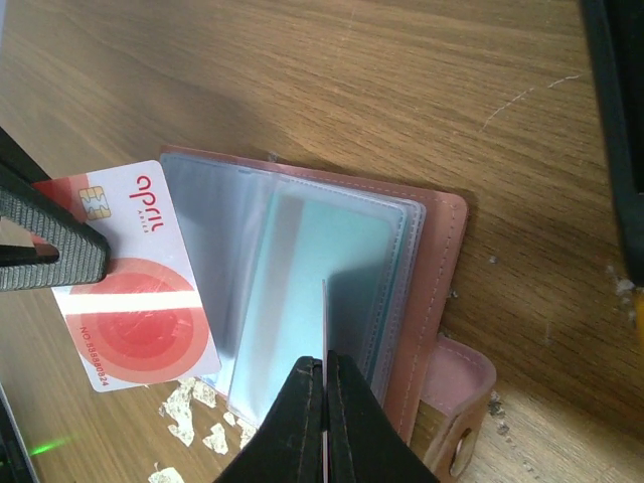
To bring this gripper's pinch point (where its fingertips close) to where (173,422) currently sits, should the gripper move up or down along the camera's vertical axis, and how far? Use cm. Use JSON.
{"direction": "down", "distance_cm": 6.1}

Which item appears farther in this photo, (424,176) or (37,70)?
(37,70)

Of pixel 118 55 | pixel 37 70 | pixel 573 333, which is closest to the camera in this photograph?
pixel 573 333

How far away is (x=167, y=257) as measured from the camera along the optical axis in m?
0.141

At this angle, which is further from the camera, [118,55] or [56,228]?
[118,55]

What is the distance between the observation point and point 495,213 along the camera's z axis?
108 millimetres

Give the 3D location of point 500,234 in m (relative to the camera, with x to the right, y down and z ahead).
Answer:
(0.048, -0.002, 0.107)

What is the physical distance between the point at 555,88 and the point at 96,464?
32.6 cm

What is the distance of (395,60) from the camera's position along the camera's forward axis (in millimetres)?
127

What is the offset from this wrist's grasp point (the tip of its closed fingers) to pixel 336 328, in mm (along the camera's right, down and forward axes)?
(4, -5, 31)

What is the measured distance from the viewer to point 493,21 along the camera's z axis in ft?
0.357

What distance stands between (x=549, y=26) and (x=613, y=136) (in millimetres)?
51

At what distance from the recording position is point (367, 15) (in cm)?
13.4

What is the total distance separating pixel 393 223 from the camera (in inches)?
4.56

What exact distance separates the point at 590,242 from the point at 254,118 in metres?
0.131

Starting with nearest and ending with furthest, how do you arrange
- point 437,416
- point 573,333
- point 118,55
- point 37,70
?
point 573,333 → point 437,416 → point 118,55 → point 37,70

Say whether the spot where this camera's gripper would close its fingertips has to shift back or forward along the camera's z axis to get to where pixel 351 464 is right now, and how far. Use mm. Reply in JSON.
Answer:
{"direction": "back", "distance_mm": 42}

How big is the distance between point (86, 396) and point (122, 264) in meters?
0.187

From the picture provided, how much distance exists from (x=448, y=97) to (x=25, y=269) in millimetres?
150

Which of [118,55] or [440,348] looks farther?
[118,55]

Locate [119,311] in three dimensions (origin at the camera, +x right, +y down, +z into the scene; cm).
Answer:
(-7.6, 2.6, 14.6)

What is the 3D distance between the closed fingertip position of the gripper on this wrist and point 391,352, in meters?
0.030

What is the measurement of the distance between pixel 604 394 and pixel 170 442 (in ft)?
0.650

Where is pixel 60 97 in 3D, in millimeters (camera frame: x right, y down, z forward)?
(-205, -114, 304)

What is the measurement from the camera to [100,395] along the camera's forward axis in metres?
0.258

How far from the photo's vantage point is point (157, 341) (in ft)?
0.486

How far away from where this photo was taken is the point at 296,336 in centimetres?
13.8
